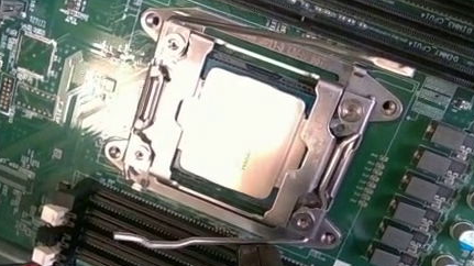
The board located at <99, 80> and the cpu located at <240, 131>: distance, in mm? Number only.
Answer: 62
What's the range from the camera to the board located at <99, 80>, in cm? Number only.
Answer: 18
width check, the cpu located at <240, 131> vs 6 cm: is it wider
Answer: No
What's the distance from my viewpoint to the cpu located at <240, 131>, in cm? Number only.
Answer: 16
